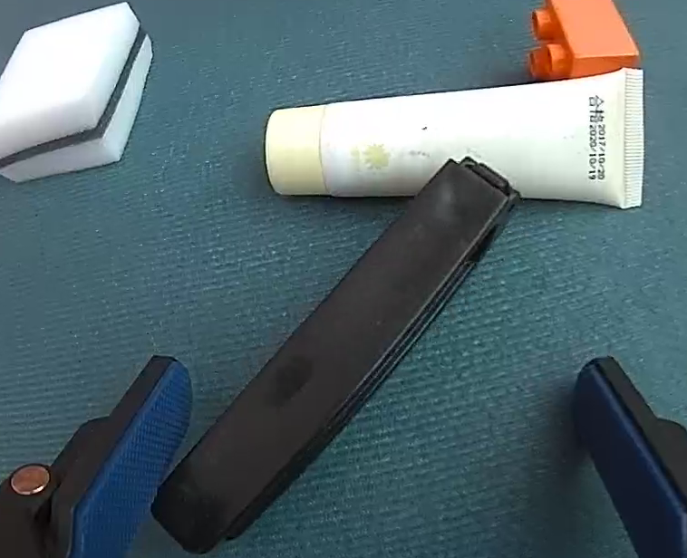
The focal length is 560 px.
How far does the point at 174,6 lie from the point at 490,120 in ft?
0.534

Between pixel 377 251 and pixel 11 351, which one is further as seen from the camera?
pixel 11 351

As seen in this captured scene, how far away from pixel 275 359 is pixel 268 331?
0.109ft

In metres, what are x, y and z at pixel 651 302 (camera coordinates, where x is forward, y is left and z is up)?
(0.123, -0.076, -0.007)

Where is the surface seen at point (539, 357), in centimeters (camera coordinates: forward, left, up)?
(12.2, -4.5, -1.9)

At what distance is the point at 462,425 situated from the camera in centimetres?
11.8

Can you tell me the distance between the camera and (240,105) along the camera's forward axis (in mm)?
175

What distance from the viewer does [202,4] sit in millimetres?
212

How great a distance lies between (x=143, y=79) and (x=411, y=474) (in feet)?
0.514

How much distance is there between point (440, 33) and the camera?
0.179 metres

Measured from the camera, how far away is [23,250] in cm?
16.0

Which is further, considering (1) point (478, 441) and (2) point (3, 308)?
(2) point (3, 308)

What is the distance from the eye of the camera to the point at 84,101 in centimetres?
15.1

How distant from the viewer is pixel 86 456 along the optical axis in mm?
82

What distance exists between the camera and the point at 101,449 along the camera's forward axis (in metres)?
0.084

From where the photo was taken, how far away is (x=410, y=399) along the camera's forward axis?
0.403ft

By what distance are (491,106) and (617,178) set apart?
0.039 metres

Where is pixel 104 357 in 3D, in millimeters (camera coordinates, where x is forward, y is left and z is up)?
(138, 64, -22)

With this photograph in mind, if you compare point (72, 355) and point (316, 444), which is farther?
point (72, 355)

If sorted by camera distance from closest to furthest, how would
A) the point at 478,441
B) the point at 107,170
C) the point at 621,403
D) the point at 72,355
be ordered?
the point at 621,403
the point at 478,441
the point at 72,355
the point at 107,170

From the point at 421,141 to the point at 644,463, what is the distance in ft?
0.287

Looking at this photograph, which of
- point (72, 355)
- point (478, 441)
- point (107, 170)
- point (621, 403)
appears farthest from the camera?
point (107, 170)

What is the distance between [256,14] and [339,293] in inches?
5.83
